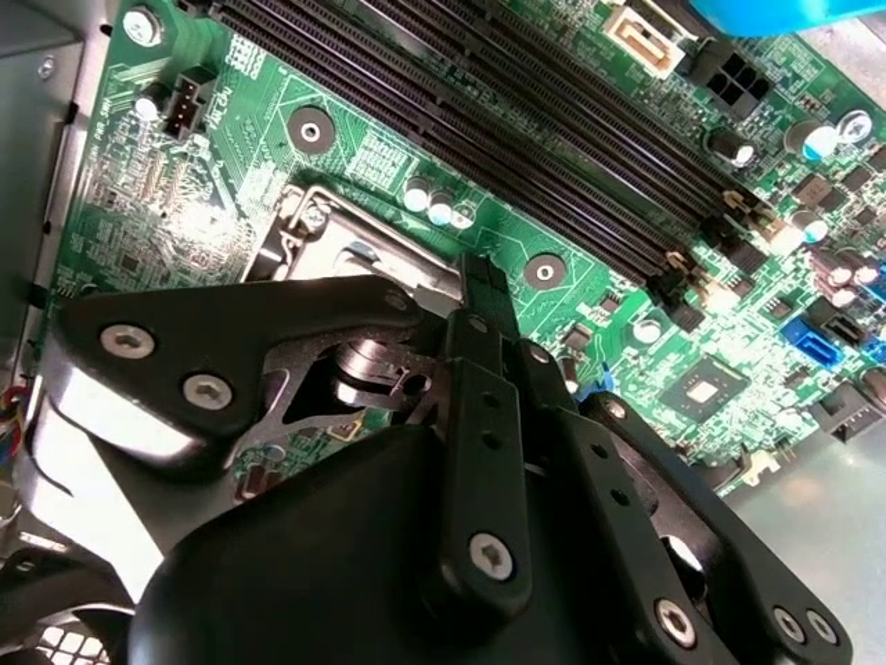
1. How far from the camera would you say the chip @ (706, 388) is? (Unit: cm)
Estimated at 18 cm.
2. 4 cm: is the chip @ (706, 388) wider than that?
no
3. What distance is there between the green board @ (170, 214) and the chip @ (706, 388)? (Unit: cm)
Straight line: 18 cm.
